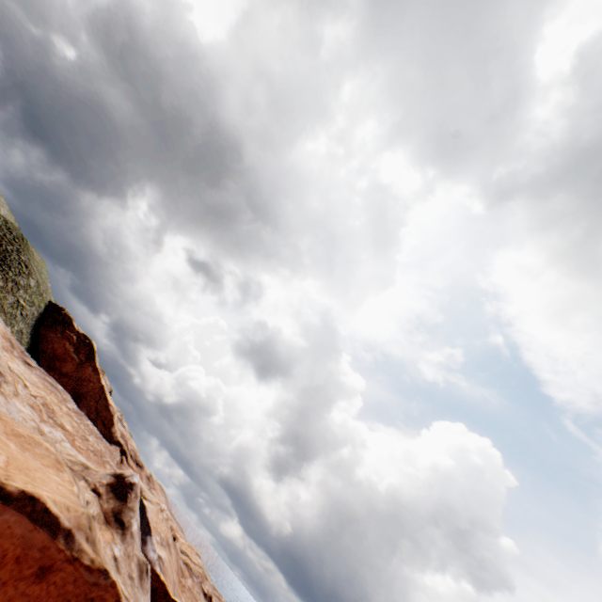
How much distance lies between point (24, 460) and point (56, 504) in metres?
2.50

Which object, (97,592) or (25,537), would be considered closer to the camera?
(25,537)

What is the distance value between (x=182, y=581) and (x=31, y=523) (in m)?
35.5

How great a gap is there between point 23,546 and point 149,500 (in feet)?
103

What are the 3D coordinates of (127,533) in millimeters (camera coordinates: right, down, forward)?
(-12333, 16544, 21391)

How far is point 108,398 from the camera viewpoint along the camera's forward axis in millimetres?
49188

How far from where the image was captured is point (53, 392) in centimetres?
3161

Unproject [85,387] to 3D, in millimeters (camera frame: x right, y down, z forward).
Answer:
(-33349, 13296, 46500)

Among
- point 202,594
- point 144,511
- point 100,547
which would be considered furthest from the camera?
point 202,594

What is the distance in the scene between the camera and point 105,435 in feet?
158

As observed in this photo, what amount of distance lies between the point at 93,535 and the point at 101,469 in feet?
75.1

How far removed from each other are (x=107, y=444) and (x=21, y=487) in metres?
30.6

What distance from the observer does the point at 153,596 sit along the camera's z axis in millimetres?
25281

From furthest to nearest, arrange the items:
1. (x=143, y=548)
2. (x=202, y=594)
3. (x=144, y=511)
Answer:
1. (x=202, y=594)
2. (x=144, y=511)
3. (x=143, y=548)

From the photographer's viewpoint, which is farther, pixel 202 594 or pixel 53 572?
pixel 202 594

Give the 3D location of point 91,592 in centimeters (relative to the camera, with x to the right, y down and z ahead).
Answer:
(-632, 880, 909)

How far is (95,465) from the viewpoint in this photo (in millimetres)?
27719

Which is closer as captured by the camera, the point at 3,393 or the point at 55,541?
the point at 55,541

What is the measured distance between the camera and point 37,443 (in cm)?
1246

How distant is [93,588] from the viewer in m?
9.19

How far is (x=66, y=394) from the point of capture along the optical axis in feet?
112

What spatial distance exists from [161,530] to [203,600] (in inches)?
465

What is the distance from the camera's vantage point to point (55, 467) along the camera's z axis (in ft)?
40.5
